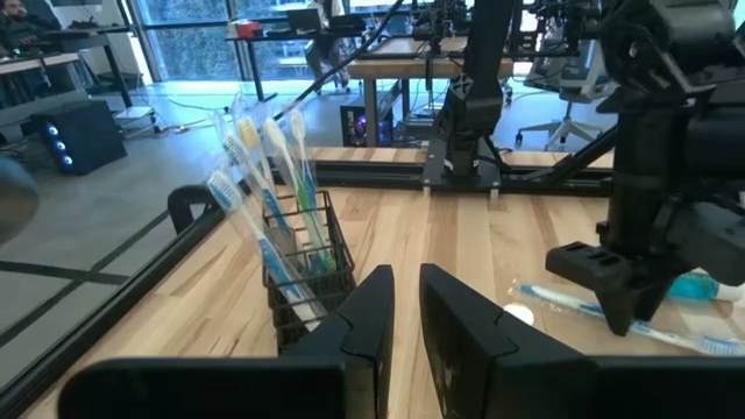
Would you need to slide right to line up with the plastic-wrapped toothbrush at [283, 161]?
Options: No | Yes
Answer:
No
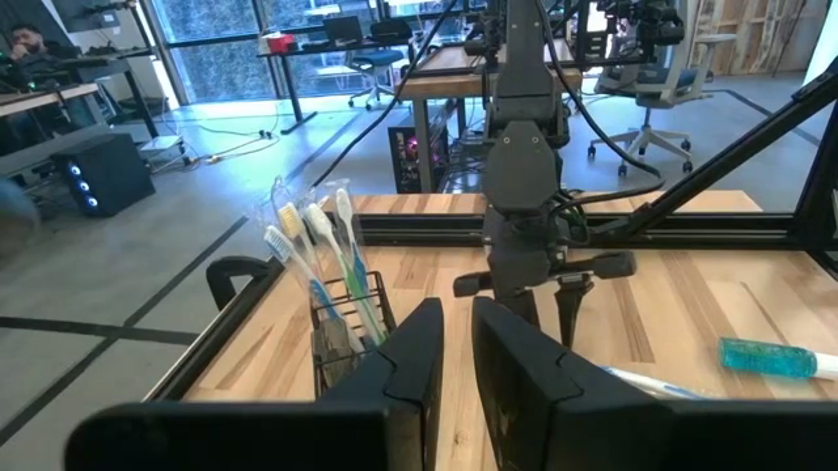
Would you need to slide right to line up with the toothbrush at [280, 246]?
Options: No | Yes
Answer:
No
